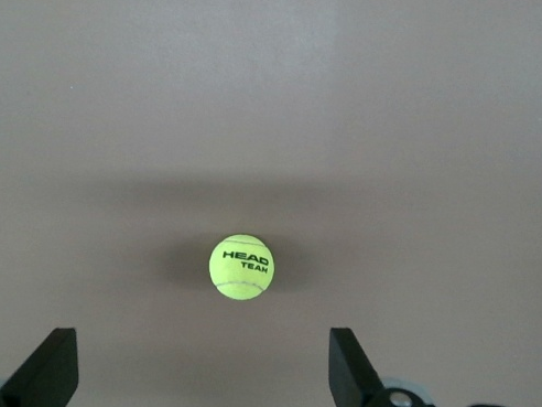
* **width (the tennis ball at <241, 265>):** 2.5 in.
